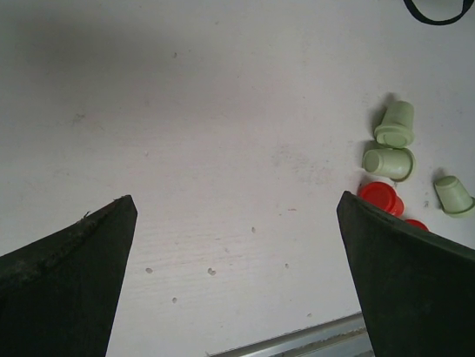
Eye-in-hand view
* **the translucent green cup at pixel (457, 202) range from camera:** 396 millimetres
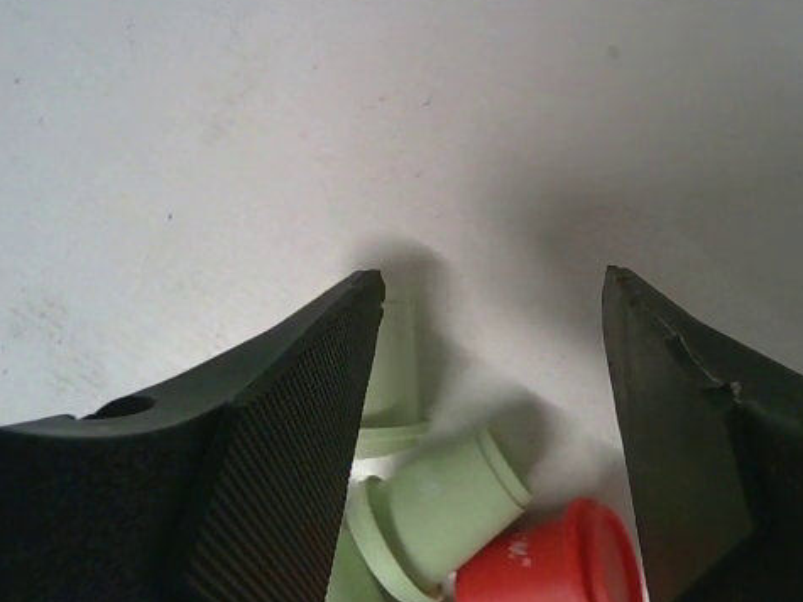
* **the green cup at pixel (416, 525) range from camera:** 168 millimetres
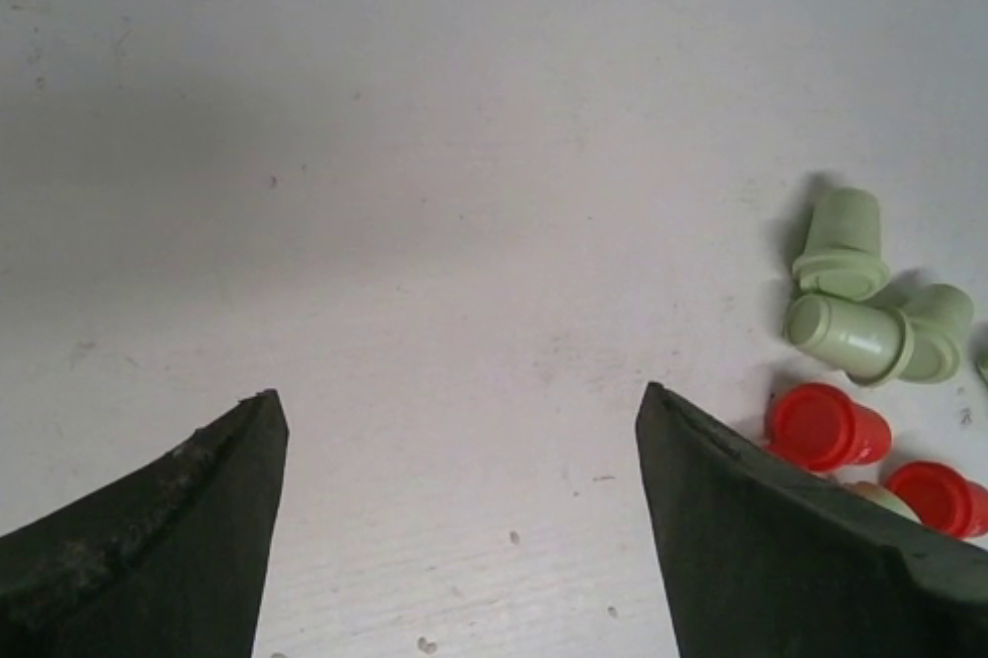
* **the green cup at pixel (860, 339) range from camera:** 326 millimetres
